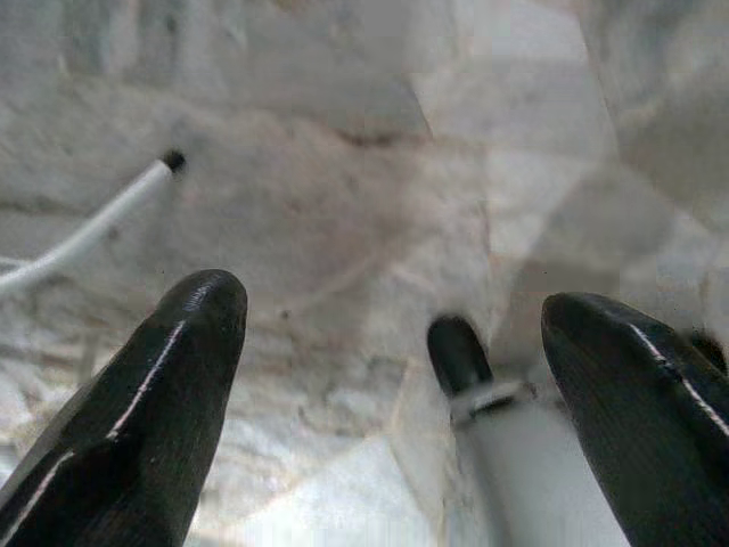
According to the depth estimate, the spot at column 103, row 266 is 70.4 cm from the camera.
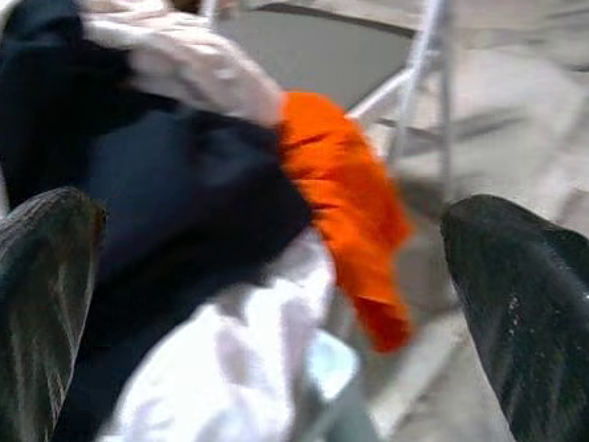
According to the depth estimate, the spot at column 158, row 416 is 22.9 cm from the camera.
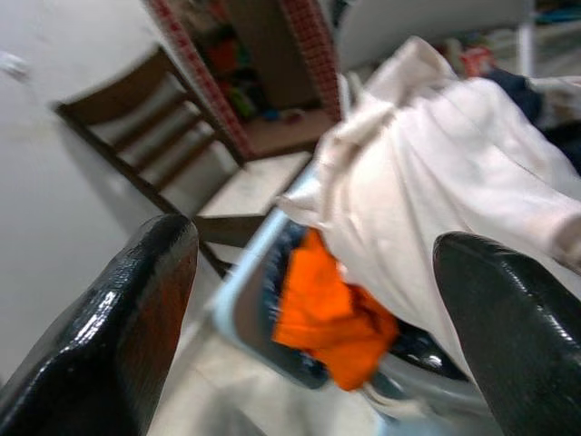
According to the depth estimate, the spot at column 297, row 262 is 35.4 cm from the camera.
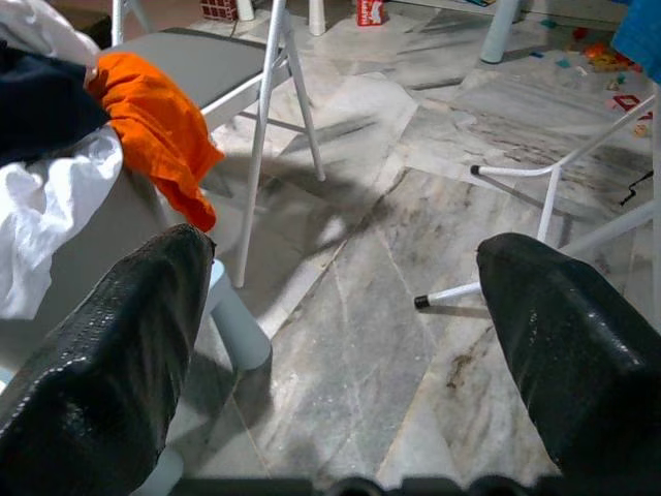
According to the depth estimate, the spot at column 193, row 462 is 73.1 cm from the camera.
